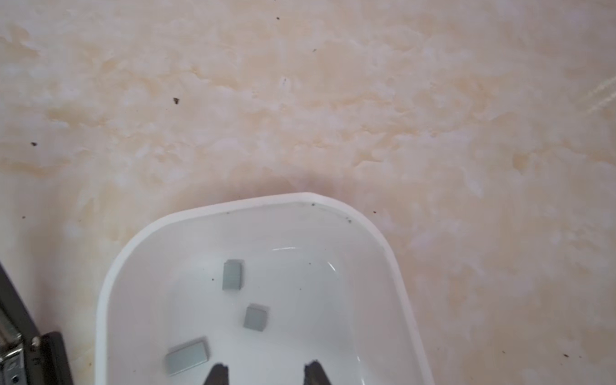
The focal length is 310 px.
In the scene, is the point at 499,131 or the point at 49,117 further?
the point at 499,131

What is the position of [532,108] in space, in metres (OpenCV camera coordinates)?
(0.210, -0.075, 0.332)

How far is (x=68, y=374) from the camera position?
0.573ft

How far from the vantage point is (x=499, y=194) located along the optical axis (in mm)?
289

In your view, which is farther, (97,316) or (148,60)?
(148,60)

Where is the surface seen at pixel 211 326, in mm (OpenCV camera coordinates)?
(-68, 88, 202)

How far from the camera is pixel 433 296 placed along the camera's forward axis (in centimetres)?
24.4

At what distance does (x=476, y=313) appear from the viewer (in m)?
0.246

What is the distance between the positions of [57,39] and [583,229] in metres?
0.500

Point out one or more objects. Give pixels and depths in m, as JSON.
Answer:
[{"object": "tray", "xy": [104, 309], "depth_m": 0.140}]

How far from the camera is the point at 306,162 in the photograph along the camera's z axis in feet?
0.879

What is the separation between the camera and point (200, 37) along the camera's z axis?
298 mm

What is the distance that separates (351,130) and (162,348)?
22.5 cm

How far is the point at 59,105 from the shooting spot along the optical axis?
0.805 ft

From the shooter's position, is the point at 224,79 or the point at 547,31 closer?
the point at 224,79

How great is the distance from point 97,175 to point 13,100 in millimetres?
110

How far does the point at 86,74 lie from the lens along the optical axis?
261 millimetres

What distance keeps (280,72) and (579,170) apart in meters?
0.282
